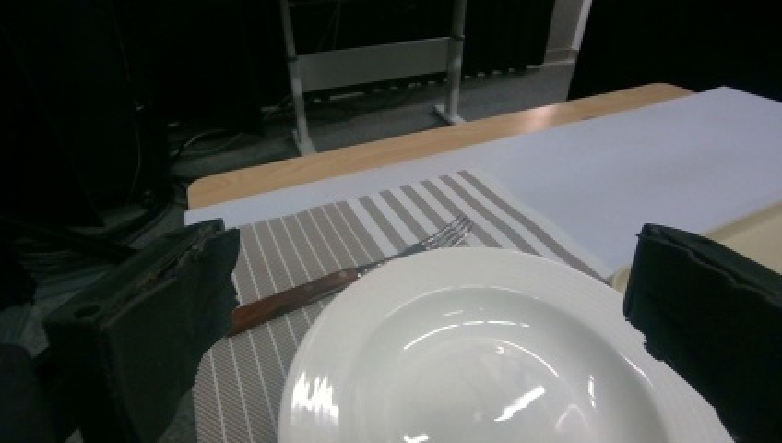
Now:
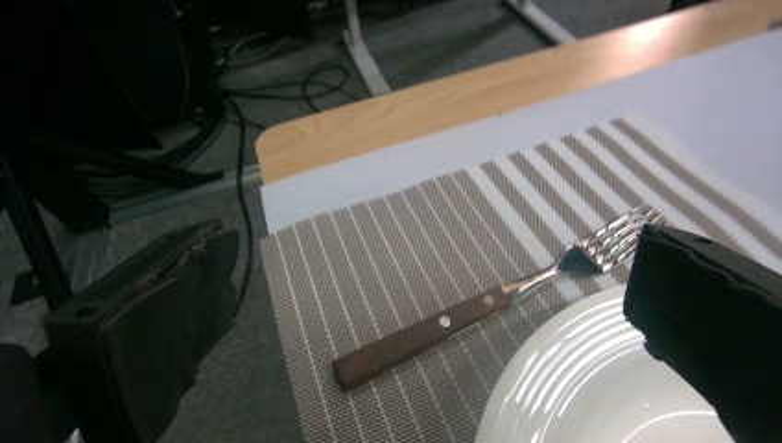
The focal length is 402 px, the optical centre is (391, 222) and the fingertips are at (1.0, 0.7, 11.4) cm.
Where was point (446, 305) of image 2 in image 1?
[313, 279]
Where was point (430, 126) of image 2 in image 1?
[330, 178]
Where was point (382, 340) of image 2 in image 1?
[260, 301]
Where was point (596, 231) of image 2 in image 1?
[432, 235]
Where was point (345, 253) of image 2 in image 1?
[244, 252]
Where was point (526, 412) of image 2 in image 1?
[340, 329]
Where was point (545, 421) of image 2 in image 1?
[355, 333]
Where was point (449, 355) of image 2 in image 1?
[310, 312]
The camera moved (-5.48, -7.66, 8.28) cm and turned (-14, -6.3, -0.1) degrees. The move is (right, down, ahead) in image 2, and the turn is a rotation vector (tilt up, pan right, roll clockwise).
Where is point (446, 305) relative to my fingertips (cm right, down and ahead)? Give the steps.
Match in image 1: (313, 279)
Lens distortion: small
With the camera's turn undone = (313, 279) rotated by (14, 6.3, 0.1) degrees = (359, 180)
Disparity in y = 180 − 305 = -125 px
Pixels from centre = 180 − 222 = -42 px
Depth = (focal length × move down − pixels from centre × move ahead) ÷ disparity = (402 × (-7.66) − (-42) × 8.28) ÷ (-125) = (-3079.32 − (-347.76)) ÷ (-125) = -2731.56 ÷ (-125) = 21.9 cm
Right of the camera = (x − centre x) × depth ÷ focal length = (446 − 391) × 21.9 ÷ 402 = 3.0 cm
Down from the camera = (y − centre y) × depth ÷ focal length = (305 − 222) × 21.9 ÷ 402 = 4.5 cm
From the fingertips = (right, down, depth) − fingertips = (3.0, 4.5, 21.9) − (1.0, 0.7, 11.4) = (2.0, 3.8, 10.5) cm
Is that point where the fingertips would close? no
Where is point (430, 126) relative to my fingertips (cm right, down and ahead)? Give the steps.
Match in image 1: (330, 178)
Lens distortion: small
With the camera's turn undone = (330, 178) rotated by (14, 6.3, 0.1) degrees = (373, 75)
Disparity in x = 373 − 430 = -57 px
Pixels from centre = 373 − 391 = -18 px
Depth = (focal length × move right − pixels from centre × move ahead) ÷ disparity = (402 × (-5.48) − (-18) × 8.28) ÷ (-57) = (-2202.96 − (-149.04)) ÷ (-57) = -2053.92 ÷ (-57) = 36.0 cm
Right of the camera = (x − centre x) × depth ÷ focal length = (430 − 391) × 36.0 ÷ 402 = 3.5 cm
Down from the camera = (y − centre y) × depth ÷ focal length = (126 − 222) × 36.0 ÷ 402 = -8.6 cm
From the fingertips = (right, down, depth) − fingertips = (3.5, -8.6, 36.0) − (1.0, 0.7, 11.4) = (2.5, -9.3, 24.6) cm
Is that point where the fingertips would close? no
